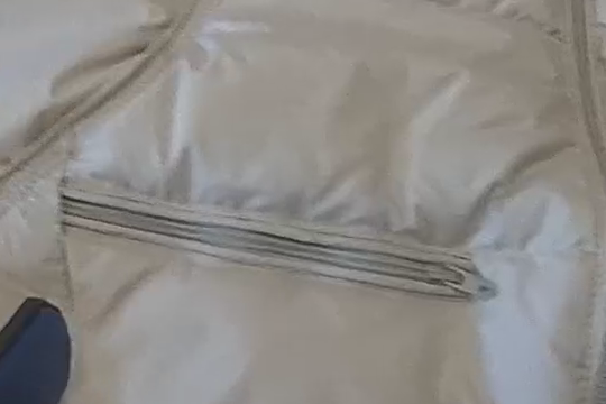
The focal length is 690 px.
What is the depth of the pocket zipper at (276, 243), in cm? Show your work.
Physical size ≈ 12.2 cm
Edge pixels: (60, 207), (485, 279)
Apparent size = √((485 - 60)² + (279 - 207)²) = 431 px
Distance = focal length × physical size / apparent size = 690 × 12.2 / 431 = 19.5 cm
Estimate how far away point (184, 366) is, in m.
0.165
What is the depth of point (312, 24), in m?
0.225
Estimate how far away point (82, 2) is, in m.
0.226
